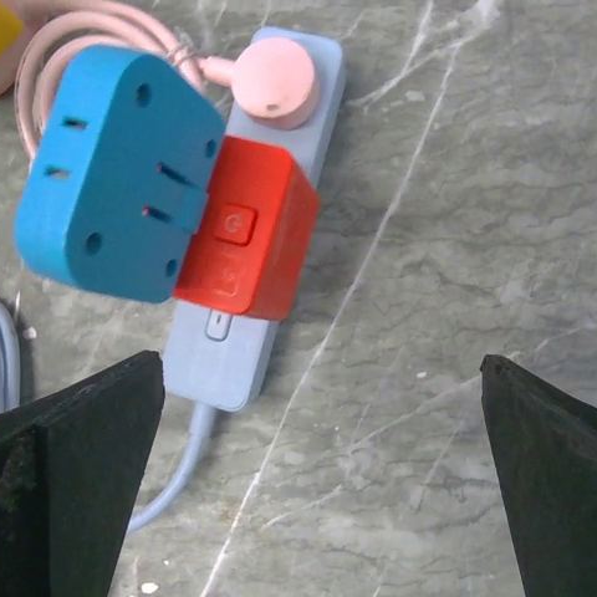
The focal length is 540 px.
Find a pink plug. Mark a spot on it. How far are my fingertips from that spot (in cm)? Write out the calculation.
Where the fingertips would meet: at (319, 364), depth ≈ 14.9 cm
Pink plug: at (270, 77), depth ≈ 22.8 cm
Ahead = object depth - fingertip depth = 22.8 - 14.9 = 7.9 cm
Right of the fingertips ≈ -2.4 cm
Down from the fingertips ≈ -11.1 cm
Distance = √(ahead² + right² + down²) = √(7.9² + (-2.4)² + (-11.1)²) = 13.8 cm
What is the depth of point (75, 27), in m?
0.243
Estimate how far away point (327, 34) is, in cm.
27.2
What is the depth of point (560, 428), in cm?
9.3
